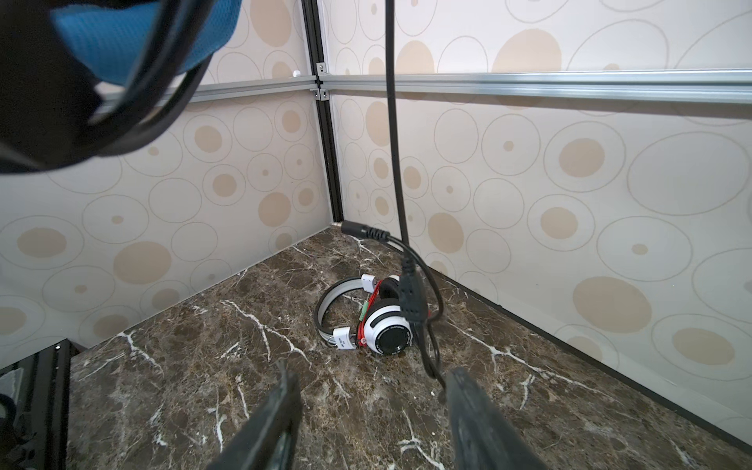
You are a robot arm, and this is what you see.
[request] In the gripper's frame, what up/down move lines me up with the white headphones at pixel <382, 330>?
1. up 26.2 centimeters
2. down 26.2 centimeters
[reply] 2
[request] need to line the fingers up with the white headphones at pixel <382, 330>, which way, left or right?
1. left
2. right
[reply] 2
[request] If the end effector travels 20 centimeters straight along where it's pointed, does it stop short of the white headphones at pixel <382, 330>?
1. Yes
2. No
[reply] 1
